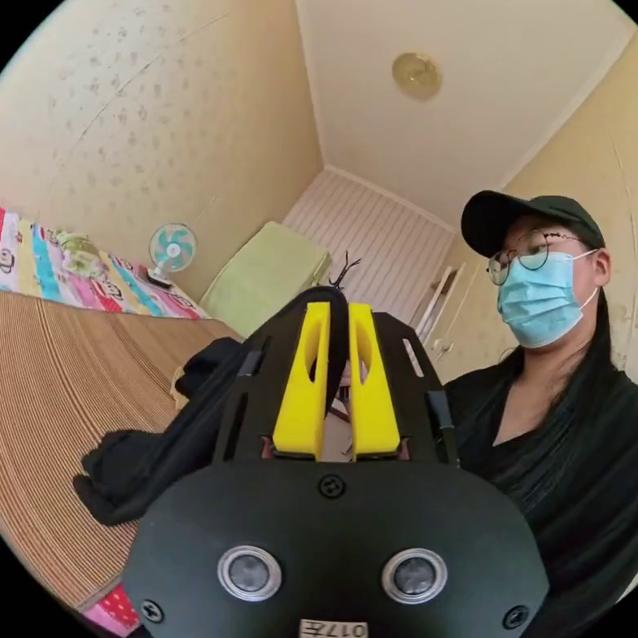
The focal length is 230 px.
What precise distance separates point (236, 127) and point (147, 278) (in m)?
1.309

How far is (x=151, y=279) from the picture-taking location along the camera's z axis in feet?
4.421

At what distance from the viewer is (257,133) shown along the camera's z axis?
5.081 feet

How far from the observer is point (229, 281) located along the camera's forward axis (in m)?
2.222

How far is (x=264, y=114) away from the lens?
4.735 feet

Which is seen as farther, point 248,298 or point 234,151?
point 248,298

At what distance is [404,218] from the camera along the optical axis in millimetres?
2690

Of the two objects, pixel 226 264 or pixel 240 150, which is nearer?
pixel 240 150

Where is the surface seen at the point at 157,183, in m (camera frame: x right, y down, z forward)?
(-1.122, -0.884, 1.177)

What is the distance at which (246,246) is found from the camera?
91.09 inches

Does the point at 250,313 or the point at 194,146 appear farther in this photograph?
the point at 250,313

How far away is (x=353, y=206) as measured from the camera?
274.4 cm

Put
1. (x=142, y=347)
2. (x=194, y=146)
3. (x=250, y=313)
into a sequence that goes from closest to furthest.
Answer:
1. (x=142, y=347)
2. (x=194, y=146)
3. (x=250, y=313)

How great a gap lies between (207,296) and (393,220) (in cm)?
238.5

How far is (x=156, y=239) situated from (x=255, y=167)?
1123 mm

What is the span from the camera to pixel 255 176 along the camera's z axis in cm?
188.5

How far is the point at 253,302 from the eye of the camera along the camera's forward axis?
2210 millimetres

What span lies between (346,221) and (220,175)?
165.0cm

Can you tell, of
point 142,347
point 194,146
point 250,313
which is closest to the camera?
point 142,347

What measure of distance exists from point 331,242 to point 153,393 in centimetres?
249.6

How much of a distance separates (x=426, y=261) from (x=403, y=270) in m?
0.340

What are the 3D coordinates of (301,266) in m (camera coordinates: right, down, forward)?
(-0.185, -0.541, 2.339)

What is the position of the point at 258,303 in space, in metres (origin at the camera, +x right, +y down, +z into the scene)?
(-0.594, -0.152, 2.212)
